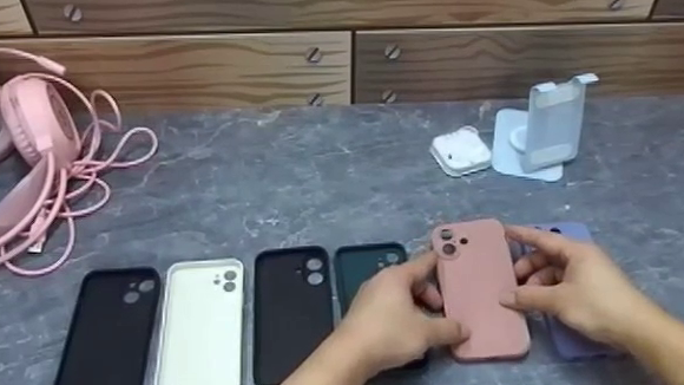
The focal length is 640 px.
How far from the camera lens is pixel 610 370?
1.852ft

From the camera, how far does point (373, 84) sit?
80.5 centimetres

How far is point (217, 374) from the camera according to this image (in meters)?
0.56

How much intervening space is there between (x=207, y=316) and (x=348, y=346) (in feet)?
0.57

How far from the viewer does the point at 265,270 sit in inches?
25.14

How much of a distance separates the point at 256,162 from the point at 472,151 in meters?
0.25

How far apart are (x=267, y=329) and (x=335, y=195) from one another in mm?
184

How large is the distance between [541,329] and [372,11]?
15.49 inches

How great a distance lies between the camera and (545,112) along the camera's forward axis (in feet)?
2.29

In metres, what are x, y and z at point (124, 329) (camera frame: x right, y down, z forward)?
(-0.200, 0.126, 0.589)

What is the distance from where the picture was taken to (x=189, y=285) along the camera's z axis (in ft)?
2.04

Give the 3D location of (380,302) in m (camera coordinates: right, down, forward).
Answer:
(0.032, 0.090, 0.522)

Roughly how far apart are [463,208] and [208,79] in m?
0.34

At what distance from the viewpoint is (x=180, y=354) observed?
0.57 m

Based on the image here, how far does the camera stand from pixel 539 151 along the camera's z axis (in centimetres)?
72.0

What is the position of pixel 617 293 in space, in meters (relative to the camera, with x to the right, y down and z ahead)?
(0.224, 0.082, 0.510)

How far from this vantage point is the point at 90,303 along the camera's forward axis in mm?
607
